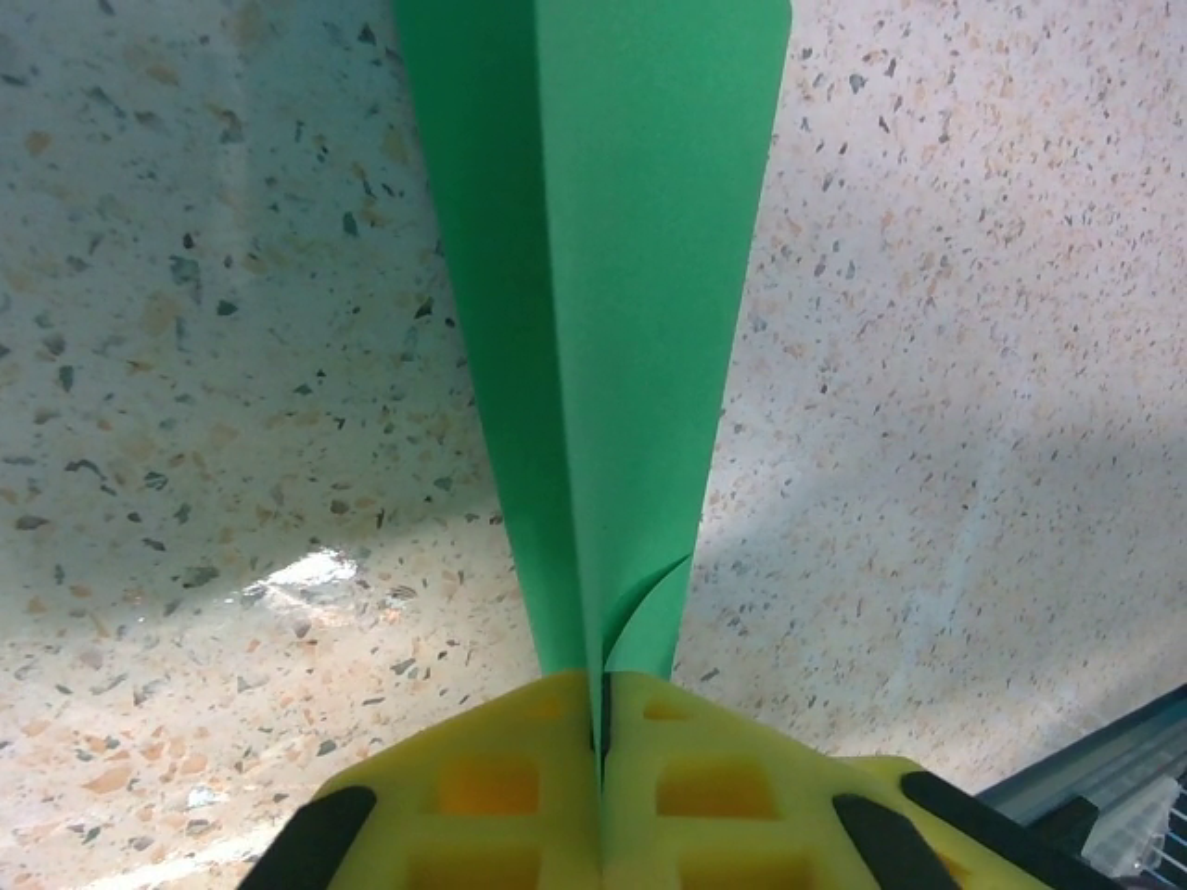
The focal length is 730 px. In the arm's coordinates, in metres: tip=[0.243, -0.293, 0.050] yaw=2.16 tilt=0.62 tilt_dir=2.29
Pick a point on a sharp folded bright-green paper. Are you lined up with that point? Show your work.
Sharp folded bright-green paper: at (614, 279)
Going straight down, the gripper lands at: (469, 569)
Gap right in the picture ≈ 0.026 m
Gap up in the picture ≈ 0.048 m
Picture right, in the arm's axes = (cos(yaw), sin(yaw)) = (cos(2.16), sin(2.16)) = (-0.556, 0.831)
Picture up, in the arm's axes = (-sin(yaw), cos(yaw)) = (-0.831, -0.556)
Move = gap right × picture right + gap up × picture up = 0.026 × (-0.556, 0.831) + 0.048 × (-0.831, -0.556) = (-0.054, -0.005) m
New position = tip + move = (0.243, -0.293) + (-0.054, -0.005) = (0.189, -0.298) m
Distance to move = √((-0.054)² + (-0.005)²) = 0.054 m
Lined up (within 0.02 m)? 0.054 ≥ 0.02, so no
